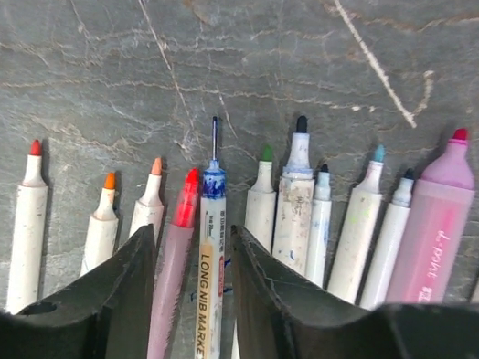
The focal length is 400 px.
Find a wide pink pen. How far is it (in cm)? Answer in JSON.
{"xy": [433, 233], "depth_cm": 16.8}
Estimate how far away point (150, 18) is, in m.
0.170
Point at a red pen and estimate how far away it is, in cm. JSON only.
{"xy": [182, 205], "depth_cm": 17.1}
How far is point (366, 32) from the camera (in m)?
0.170
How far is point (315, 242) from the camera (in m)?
0.174
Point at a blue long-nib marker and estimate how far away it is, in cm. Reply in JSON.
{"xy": [211, 243], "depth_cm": 17.3}
